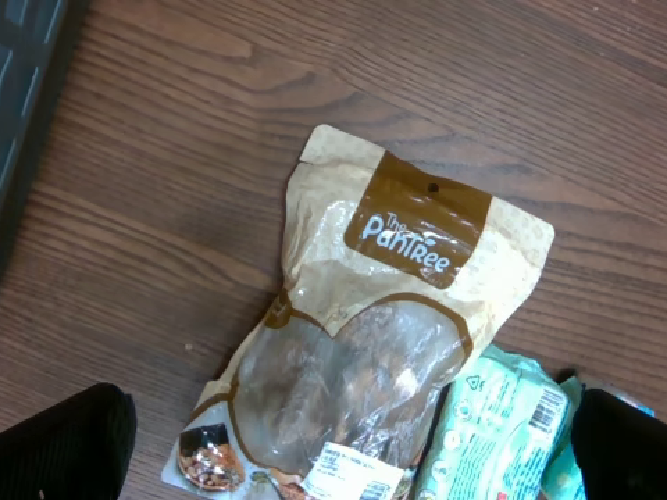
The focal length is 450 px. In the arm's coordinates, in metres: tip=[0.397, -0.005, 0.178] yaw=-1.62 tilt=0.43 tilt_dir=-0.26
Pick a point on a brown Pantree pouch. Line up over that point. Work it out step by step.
Brown Pantree pouch: pixel (416, 254)
Going straight down, the gripper lands at: (319, 303)
Offset right in the picture ≈ 0.054 m
Offset up in the picture ≈ 0.026 m
Picture right, in the arm's axes = (cos(yaw), sin(yaw)) = (cos(-1.62), sin(-1.62)) = (-0.049, -0.999)
Picture up, in the arm's axes = (-sin(yaw), cos(yaw)) = (0.999, -0.049)
Move = offset right × picture right + offset up × picture up = 0.054 × (-0.049, -0.999) + 0.026 × (0.999, -0.049) = (0.023, -0.055) m
New position = tip + move = (0.397, -0.005) + (0.023, -0.055) = (0.420, -0.060) m
Distance to move = √(0.023² + (-0.055)²) = 0.060 m
Lined up before moving (within 0.02 m)? 0.060 ≥ 0.02, so no
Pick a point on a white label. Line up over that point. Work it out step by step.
White label: pixel (350, 477)
Going straight down, the gripper lands at: (319, 303)
Offset right in the picture ≈ 0.019 m
Offset up in the picture ≈ -0.096 m
Picture right, in the arm's axes = (cos(yaw), sin(yaw)) = (cos(-1.62), sin(-1.62)) = (-0.049, -0.999)
Picture up, in the arm's axes = (-sin(yaw), cos(yaw)) = (0.999, -0.049)
Move = offset right × picture right + offset up × picture up = 0.019 × (-0.049, -0.999) + (-0.096) × (0.999, -0.049) = (-0.097, -0.014) m
New position = tip + move = (0.397, -0.005) + (-0.097, -0.014) = (0.300, -0.019) m
Distance to move = √((-0.097)² + (-0.014)²) = 0.098 m
Lined up before moving (within 0.02 m)? 0.098 ≥ 0.02, so no
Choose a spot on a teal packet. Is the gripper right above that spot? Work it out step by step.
Teal packet: pixel (505, 409)
Going straight down, the gripper lands at: (319, 303)
Offset right in the picture ≈ 0.112 m
Offset up in the picture ≈ -0.067 m
Picture right, in the arm's axes = (cos(yaw), sin(yaw)) = (cos(-1.62), sin(-1.62)) = (-0.049, -0.999)
Picture up, in the arm's axes = (-sin(yaw), cos(yaw)) = (0.999, -0.049)
Move = offset right × picture right + offset up × picture up = 0.112 × (-0.049, -0.999) + (-0.067) × (0.999, -0.049) = (-0.072, -0.109) m
New position = tip + move = (0.397, -0.005) + (-0.072, -0.109) = (0.325, -0.114) m
Distance to move = √((-0.072)² + (-0.109)²) = 0.131 m
Lined up (within 0.02 m)? 0.131 ≥ 0.02, so no
